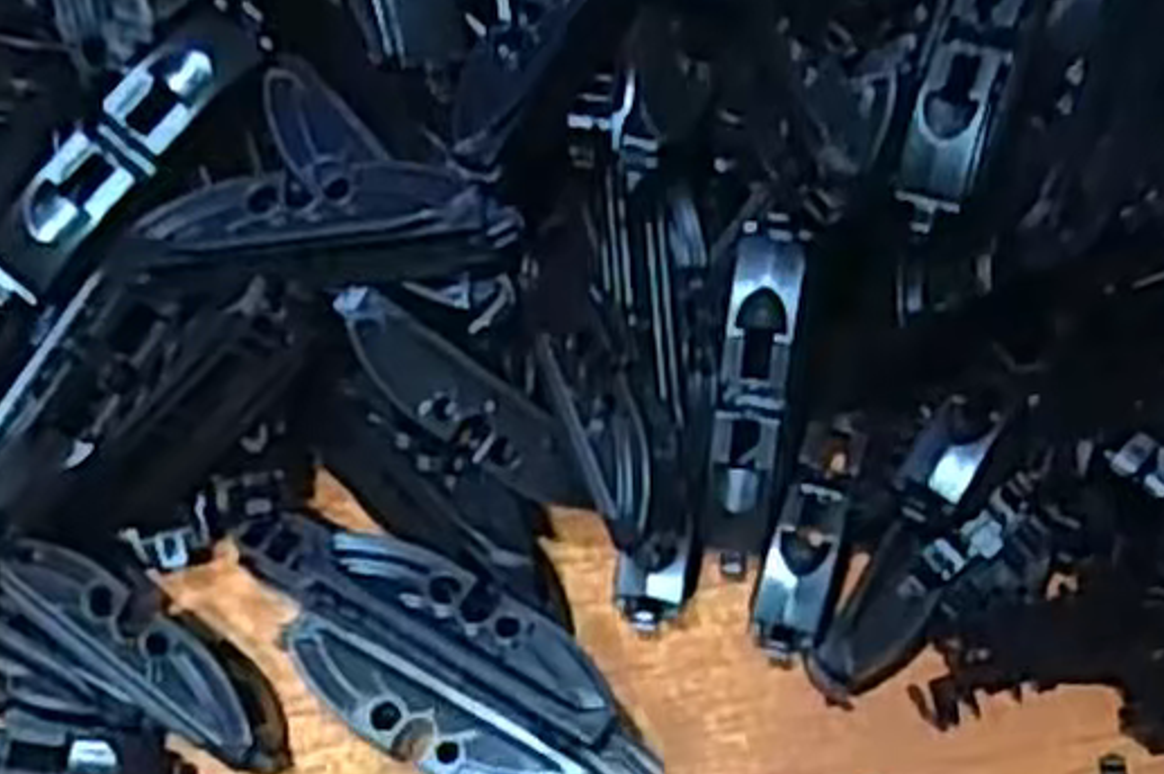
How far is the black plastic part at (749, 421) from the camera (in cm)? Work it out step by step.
Edges: (772, 226), (732, 576)
Real span ≈ 8.0 cm
Apparent span = √((772 - 732)² + (576 - 226)²) = 352 px
Focal length ≈ 1580 px
Distance = focal length · real span / apparent span = 1580 · 8.0 / 352 = 35.9 cm
